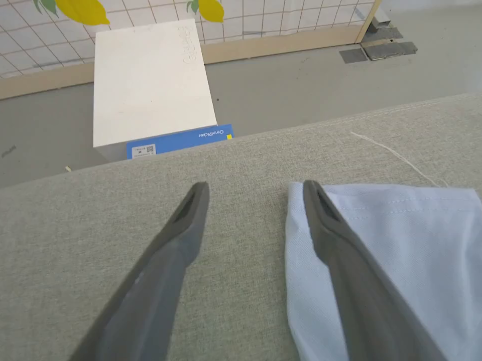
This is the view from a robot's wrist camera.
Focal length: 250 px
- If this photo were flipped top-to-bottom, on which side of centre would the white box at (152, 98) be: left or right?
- Left.
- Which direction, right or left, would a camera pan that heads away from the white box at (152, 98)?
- Right.
